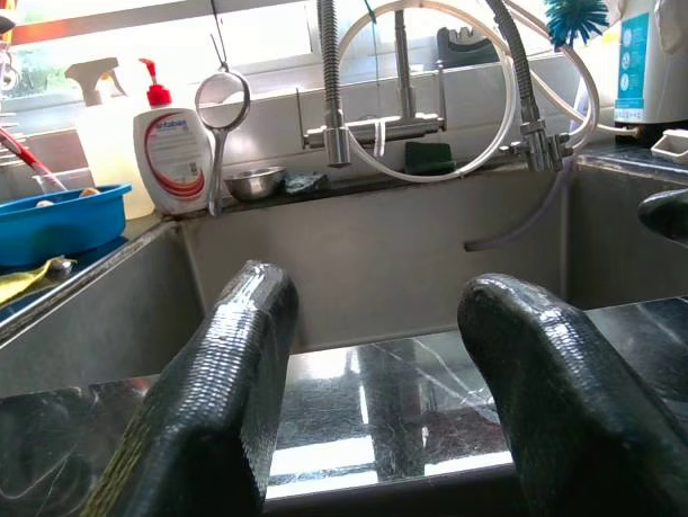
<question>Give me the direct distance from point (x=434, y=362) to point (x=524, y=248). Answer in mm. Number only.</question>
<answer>466</answer>
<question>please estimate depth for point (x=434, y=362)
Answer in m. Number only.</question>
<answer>0.186</answer>
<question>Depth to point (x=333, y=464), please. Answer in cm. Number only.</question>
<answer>14.1</answer>
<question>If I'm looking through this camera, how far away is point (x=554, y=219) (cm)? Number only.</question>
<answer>59.1</answer>
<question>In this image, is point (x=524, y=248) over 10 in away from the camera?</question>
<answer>Yes</answer>
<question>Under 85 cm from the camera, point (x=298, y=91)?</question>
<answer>Yes</answer>
